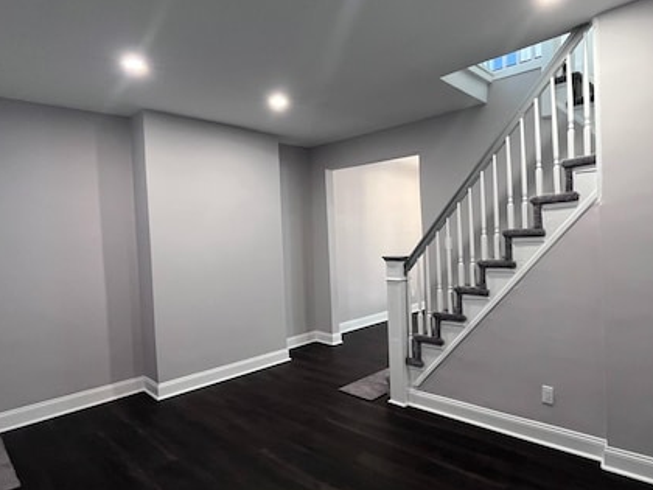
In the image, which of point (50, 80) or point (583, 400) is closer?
point (583, 400)

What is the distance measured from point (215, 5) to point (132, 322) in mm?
3004

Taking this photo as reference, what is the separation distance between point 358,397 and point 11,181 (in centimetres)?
339

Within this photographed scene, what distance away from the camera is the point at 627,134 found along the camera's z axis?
2.13 meters

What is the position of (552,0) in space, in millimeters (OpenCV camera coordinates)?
(1241, -1330, 2079)

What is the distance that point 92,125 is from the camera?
12.4ft

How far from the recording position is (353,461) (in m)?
2.55

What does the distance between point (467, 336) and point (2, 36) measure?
137 inches

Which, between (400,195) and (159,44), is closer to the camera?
(159,44)

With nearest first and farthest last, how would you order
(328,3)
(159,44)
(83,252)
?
(328,3), (159,44), (83,252)

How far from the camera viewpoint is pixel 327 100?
3529 mm

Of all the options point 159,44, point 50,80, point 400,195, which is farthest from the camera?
point 400,195

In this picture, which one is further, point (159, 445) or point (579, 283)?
point (159, 445)

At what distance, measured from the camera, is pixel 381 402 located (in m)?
3.40

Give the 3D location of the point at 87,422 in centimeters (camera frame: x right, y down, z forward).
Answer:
(-193, 145, 339)

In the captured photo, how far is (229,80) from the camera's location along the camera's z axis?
3.05 metres

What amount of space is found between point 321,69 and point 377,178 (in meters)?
3.61

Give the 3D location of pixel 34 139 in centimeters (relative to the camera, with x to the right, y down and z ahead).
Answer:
(-242, -89, 351)

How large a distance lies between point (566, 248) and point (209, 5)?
2.49 meters

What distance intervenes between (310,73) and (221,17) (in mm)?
871

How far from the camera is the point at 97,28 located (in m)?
2.30

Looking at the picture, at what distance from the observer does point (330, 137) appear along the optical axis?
16.1 feet

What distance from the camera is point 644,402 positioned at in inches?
82.7
